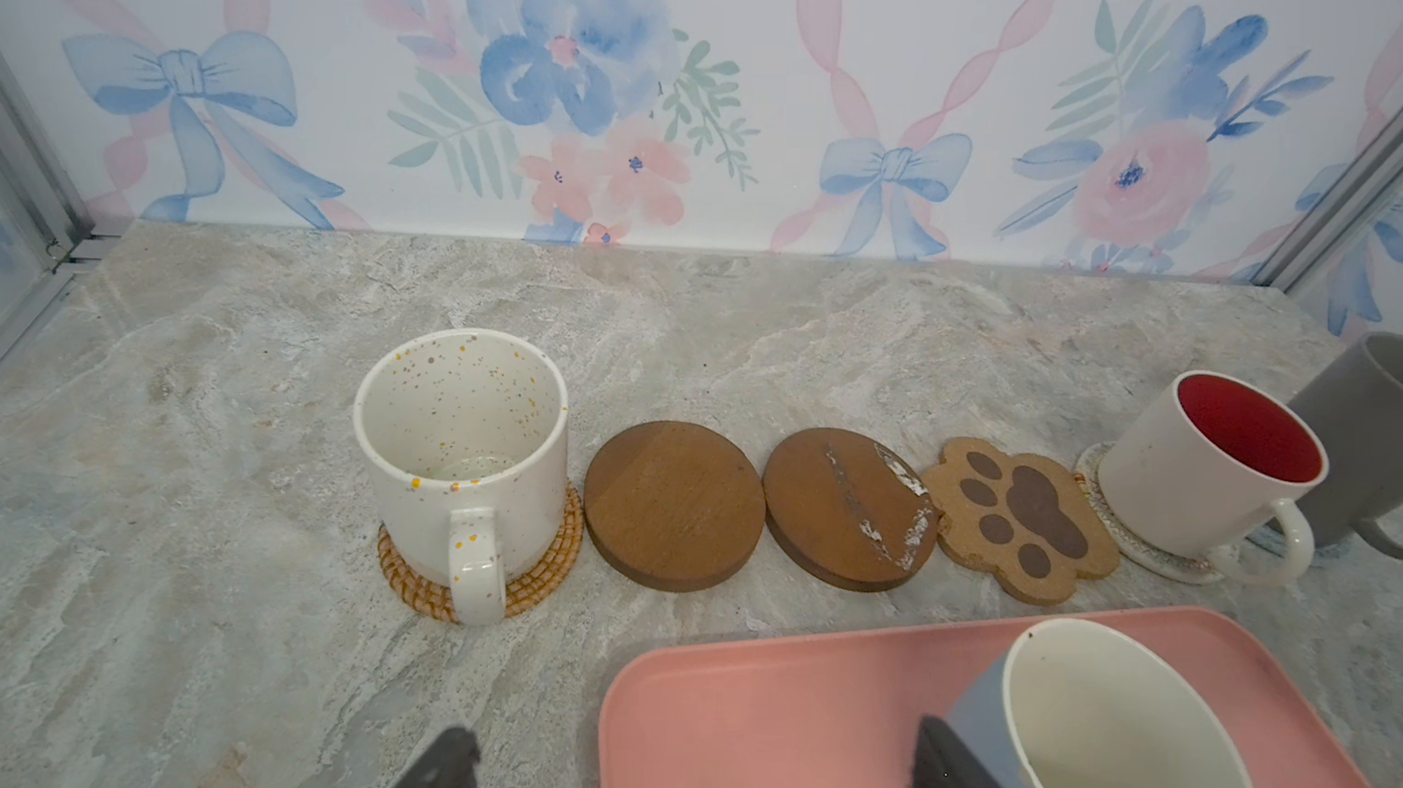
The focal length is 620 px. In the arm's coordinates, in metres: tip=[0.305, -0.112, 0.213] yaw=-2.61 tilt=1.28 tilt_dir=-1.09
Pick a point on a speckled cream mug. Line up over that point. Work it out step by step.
Speckled cream mug: at (460, 450)
Where the gripper would land: below the image
Gap right in the image ≈ -0.101 m
Gap up in the image ≈ 0.197 m
Image right, in the arm's axes = (cos(yaw), sin(yaw)) = (cos(-2.61), sin(-2.61)) = (-0.862, -0.507)
Image up, in the arm's axes = (-sin(yaw), cos(yaw)) = (0.507, -0.862)
Move = gap right × image right + gap up × image up = -0.101 × (-0.862, -0.507) + 0.197 × (0.507, -0.862) = (0.187, -0.119) m
Goal = tip + move = (0.305, -0.112) + (0.187, -0.119) = (0.492, -0.231) m
Length of the move = √(0.187² + (-0.119)²) = 0.222 m
Lined up to begin with (within 0.02 m)? 0.222 ≥ 0.02, so no
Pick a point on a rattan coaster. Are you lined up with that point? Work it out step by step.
Rattan coaster: at (539, 589)
Where the gripper would land: below the image
Gap right in the image ≈ -0.048 m
Gap up in the image ≈ 0.133 m
Image right, in the arm's axes = (cos(yaw), sin(yaw)) = (cos(-2.61), sin(-2.61)) = (-0.862, -0.507)
Image up, in the arm's axes = (-sin(yaw), cos(yaw)) = (0.507, -0.862)
Move = gap right × image right + gap up × image up = -0.048 × (-0.862, -0.507) + 0.133 × (0.507, -0.862) = (0.109, -0.090) m
Goal = tip + move = (0.305, -0.112) + (0.109, -0.090) = (0.414, -0.202) m
Length of the move = √(0.109² + (-0.090)²) = 0.141 m
Lined up (within 0.02 m)? 0.141 ≥ 0.02, so no
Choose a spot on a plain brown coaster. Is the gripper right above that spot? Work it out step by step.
Plain brown coaster: at (674, 506)
Where the gripper would land: below the image
Gap right in the image ≈ 0.021 m
Gap up in the image ≈ 0.183 m
Image right, in the arm's axes = (cos(yaw), sin(yaw)) = (cos(-2.61), sin(-2.61)) = (-0.862, -0.507)
Image up, in the arm's axes = (-sin(yaw), cos(yaw)) = (0.507, -0.862)
Move = gap right × image right + gap up × image up = 0.021 × (-0.862, -0.507) + 0.183 × (0.507, -0.862) = (0.075, -0.168) m
Goal = tip + move = (0.305, -0.112) + (0.075, -0.168) = (0.380, -0.280) m
Length of the move = √(0.075² + (-0.168)²) = 0.184 m
Lined up (within 0.02 m)? 0.184 ≥ 0.02, so no
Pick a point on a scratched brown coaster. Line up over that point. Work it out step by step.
Scratched brown coaster: at (846, 519)
Where the gripper would land: below the image
Gap right in the image ≈ 0.125 m
Gap up in the image ≈ 0.185 m
Image right, in the arm's axes = (cos(yaw), sin(yaw)) = (cos(-2.61), sin(-2.61)) = (-0.862, -0.507)
Image up, in the arm's axes = (-sin(yaw), cos(yaw)) = (0.507, -0.862)
Move = gap right × image right + gap up × image up = 0.125 × (-0.862, -0.507) + 0.185 × (0.507, -0.862) = (-0.014, -0.223) m
Goal = tip + move = (0.305, -0.112) + (-0.014, -0.223) = (0.291, -0.335) m
Length of the move = √((-0.014)² + (-0.223)²) = 0.223 m
Lined up to begin with (within 0.02 m)? 0.223 ≥ 0.02, so no
